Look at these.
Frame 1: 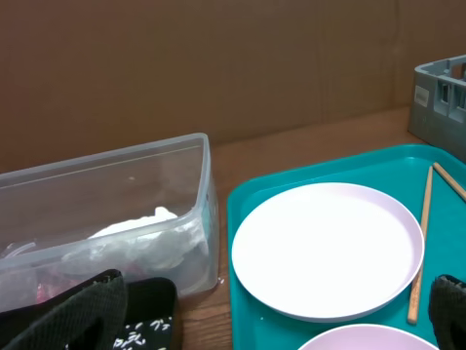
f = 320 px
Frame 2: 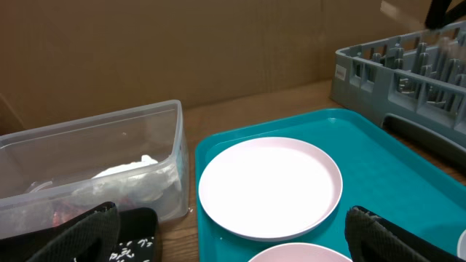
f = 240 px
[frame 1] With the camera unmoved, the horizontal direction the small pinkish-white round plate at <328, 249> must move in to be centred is left.
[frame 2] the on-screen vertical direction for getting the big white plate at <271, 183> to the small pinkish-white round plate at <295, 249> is down
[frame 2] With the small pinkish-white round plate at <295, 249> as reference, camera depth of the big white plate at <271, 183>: farther.
